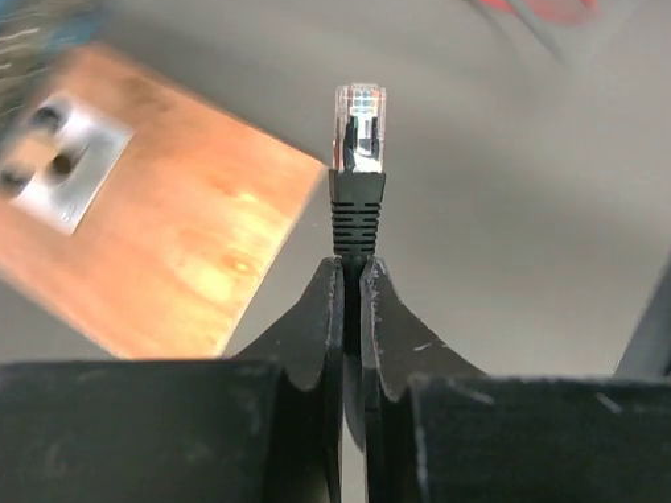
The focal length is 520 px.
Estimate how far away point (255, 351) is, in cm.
8.3
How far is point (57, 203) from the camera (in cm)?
46.0
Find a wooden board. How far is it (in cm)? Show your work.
Position in the image: (160, 271)
Edge pixels: (71, 324), (199, 101)
Span in pixels = sqrt((199 - 71)**2 + (324 - 101)**2) = 257 px
Actual span ~ 22.2 cm
Depth = focal length * actual span / span in pixels = 520 * 22.2 / 257 = 44.9 cm
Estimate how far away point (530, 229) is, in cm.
40.7
